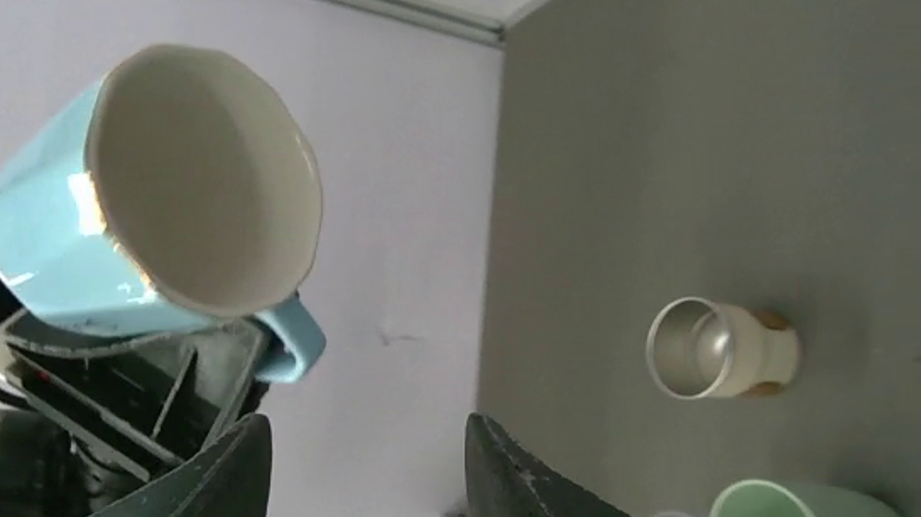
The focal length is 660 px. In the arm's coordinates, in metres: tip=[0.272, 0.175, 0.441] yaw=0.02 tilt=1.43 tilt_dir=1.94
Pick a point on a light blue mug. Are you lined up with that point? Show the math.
Light blue mug: pixel (159, 210)
Going straight down, the gripper lands: right of the picture
Offset right in the picture ~ -0.047 m
Offset up in the picture ~ 0.067 m
Picture right, in the arm's axes = (cos(yaw), sin(yaw)) = (cos(0.02), sin(0.02)) = (1.000, 0.020)
Picture up, in the arm's axes = (-sin(yaw), cos(yaw)) = (-0.020, 1.000)
Move = offset right * picture right + offset up * picture up = -0.047 * (1.000, 0.020) + 0.067 * (-0.020, 1.000) = (-0.048, 0.066) m
New position = tip + move = (0.272, 0.175) + (-0.048, 0.066) = (0.224, 0.241) m
Distance to move = sqrt((-0.048)**2 + 0.066**2) = 0.082 m
Lined up (within 0.02 m)? 0.082 >= 0.02, so no
